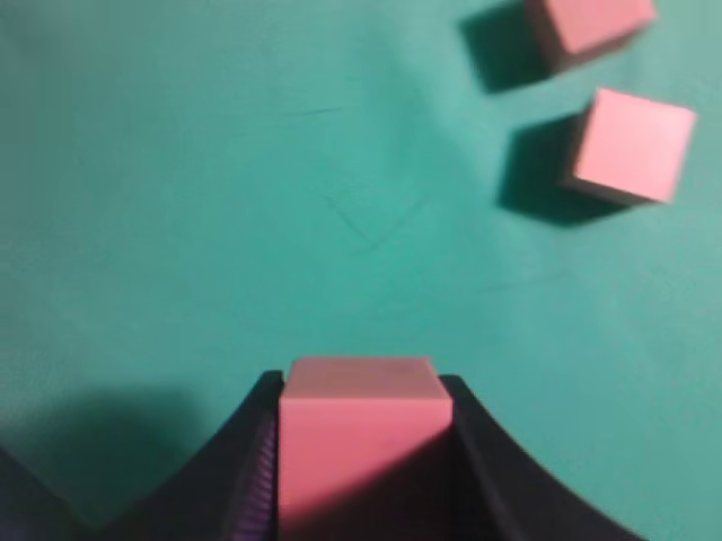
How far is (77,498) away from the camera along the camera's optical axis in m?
0.24

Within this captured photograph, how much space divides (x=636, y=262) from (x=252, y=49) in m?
0.17

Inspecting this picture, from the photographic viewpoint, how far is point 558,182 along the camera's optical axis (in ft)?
0.69

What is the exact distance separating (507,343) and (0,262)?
215mm

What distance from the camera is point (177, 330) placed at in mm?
231

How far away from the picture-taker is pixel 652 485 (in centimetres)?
20.9

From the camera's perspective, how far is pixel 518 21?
214mm

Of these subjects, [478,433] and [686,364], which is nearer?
[478,433]

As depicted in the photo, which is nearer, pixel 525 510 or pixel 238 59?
pixel 525 510

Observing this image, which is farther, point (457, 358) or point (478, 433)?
point (457, 358)

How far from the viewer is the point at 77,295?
0.773 feet

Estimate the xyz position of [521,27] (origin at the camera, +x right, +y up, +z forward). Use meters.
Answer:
(0.061, 0.085, 0.214)

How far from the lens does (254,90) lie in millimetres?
226

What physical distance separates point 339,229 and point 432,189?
41 millimetres

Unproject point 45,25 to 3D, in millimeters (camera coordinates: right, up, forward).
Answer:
(-135, 96, 237)

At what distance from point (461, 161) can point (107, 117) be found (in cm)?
14.8

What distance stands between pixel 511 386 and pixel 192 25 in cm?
19.3

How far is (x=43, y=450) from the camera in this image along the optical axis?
23.9cm

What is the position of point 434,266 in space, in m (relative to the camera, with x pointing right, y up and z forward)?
(0.028, -0.006, 0.219)

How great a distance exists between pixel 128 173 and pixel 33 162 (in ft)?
0.14

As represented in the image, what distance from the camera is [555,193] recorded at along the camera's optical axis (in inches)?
8.39
